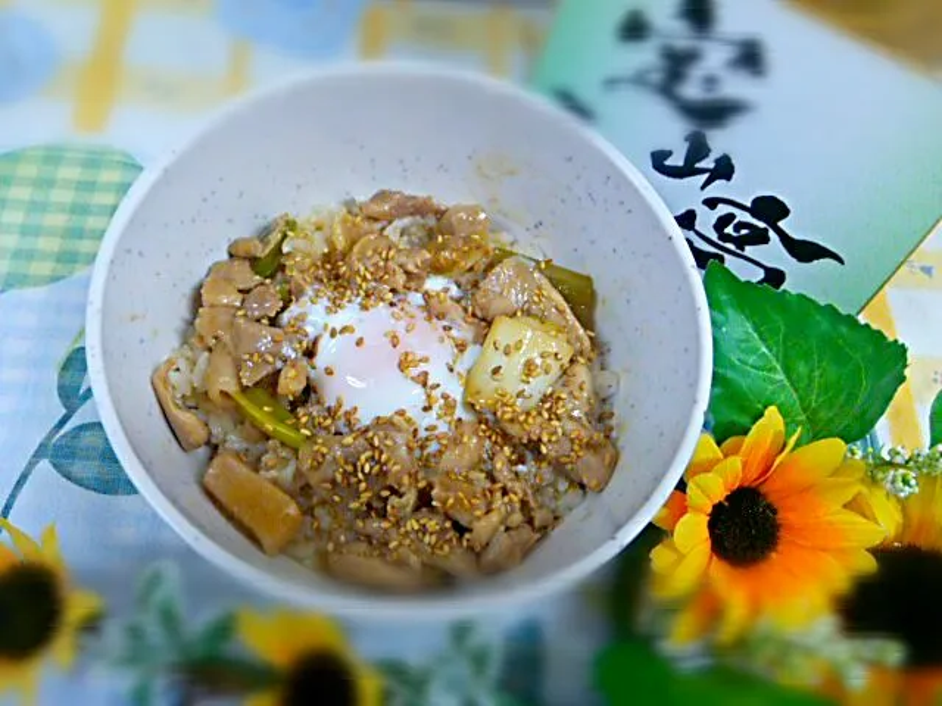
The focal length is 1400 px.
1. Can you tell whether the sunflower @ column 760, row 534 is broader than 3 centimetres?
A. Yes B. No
A
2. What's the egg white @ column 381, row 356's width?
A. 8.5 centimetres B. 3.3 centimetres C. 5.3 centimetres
C
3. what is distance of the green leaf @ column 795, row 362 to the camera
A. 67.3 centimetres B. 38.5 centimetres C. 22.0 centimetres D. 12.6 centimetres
B
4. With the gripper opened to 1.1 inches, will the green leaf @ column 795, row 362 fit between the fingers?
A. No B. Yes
A
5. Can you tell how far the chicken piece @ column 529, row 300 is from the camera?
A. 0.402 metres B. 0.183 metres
A
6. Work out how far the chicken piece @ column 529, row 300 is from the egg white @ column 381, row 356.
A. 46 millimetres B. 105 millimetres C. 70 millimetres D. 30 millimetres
A
